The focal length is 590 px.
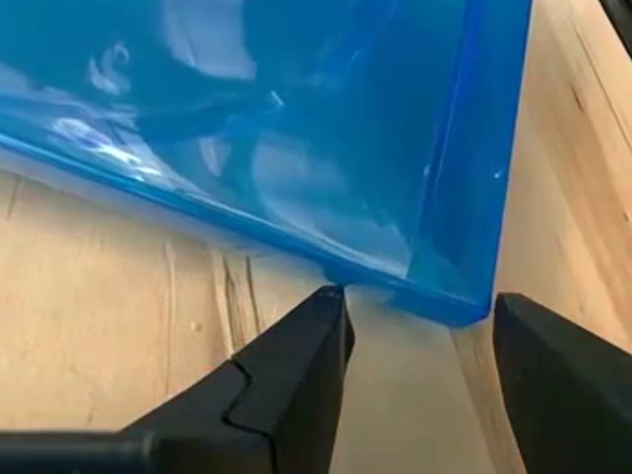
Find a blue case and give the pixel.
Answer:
(450,290)

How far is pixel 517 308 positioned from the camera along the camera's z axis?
3.71 inches

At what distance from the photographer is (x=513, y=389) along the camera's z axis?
9.4cm

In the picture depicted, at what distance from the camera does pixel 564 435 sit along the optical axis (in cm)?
7.6

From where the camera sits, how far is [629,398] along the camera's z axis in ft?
0.210

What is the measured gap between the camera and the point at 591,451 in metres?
0.069

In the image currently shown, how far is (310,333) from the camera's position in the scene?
85mm

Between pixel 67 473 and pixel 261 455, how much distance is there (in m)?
0.022

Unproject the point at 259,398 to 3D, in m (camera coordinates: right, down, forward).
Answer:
(-0.006, 0.018, 0.067)

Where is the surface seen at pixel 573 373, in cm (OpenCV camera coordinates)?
(3.3, 1.8, 7.3)

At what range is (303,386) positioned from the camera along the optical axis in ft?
0.231

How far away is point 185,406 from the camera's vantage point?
6.6cm
